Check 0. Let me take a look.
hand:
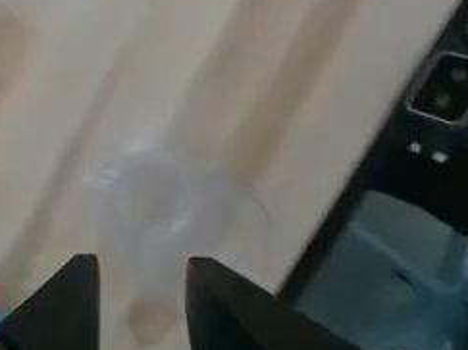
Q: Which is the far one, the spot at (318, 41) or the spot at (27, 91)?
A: spot at (318, 41)
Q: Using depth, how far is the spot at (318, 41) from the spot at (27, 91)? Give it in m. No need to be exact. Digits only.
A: 0.19
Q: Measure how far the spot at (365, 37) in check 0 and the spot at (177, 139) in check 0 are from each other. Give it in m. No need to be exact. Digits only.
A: 0.14
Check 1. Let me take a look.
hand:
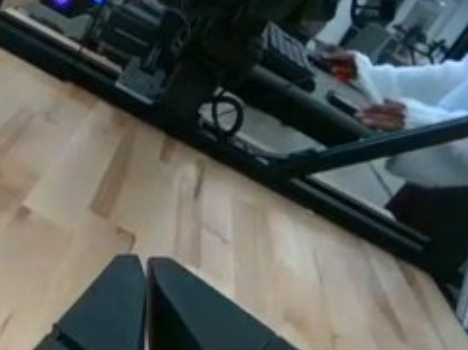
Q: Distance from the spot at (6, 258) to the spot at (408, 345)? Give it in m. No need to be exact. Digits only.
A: 0.47
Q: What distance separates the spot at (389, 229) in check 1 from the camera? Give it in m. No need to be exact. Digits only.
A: 1.02
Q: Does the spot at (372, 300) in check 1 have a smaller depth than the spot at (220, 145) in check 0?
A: Nope.
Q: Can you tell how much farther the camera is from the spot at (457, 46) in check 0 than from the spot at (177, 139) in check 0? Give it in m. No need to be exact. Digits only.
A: 0.07
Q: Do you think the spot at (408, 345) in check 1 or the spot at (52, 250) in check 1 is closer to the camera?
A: spot at (52, 250) in check 1
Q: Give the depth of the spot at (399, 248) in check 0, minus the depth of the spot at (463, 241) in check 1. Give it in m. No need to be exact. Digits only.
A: 0.42
